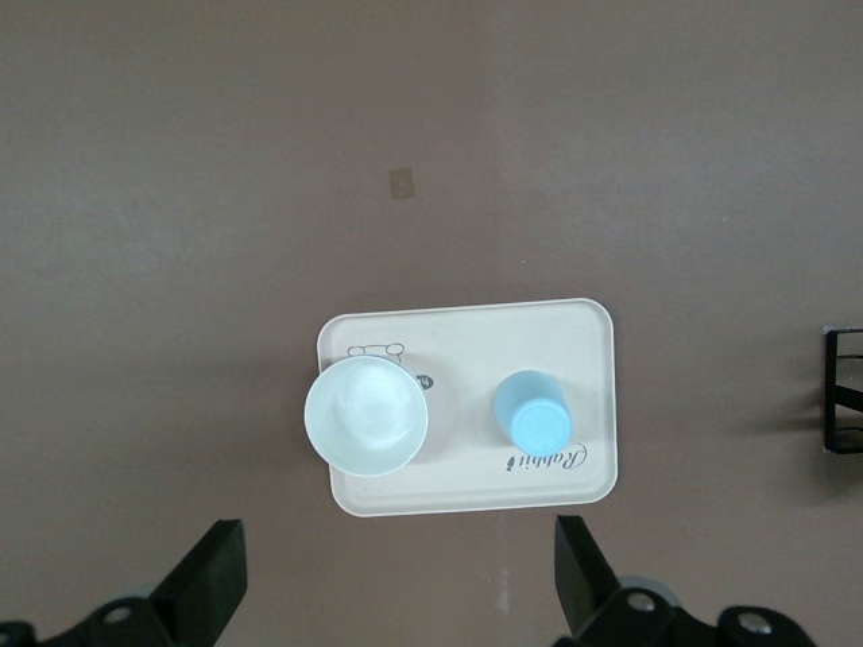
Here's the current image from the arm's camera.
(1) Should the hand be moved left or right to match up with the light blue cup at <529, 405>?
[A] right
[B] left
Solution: [A]
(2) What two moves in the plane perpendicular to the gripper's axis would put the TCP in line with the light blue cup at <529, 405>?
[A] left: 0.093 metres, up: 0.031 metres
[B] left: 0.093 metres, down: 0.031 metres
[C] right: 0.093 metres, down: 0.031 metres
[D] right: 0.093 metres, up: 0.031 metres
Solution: [C]
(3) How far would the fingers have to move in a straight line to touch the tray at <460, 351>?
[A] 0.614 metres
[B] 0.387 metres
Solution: [B]
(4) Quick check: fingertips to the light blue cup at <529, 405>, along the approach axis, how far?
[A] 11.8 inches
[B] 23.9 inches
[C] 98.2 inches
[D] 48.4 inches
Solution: [A]
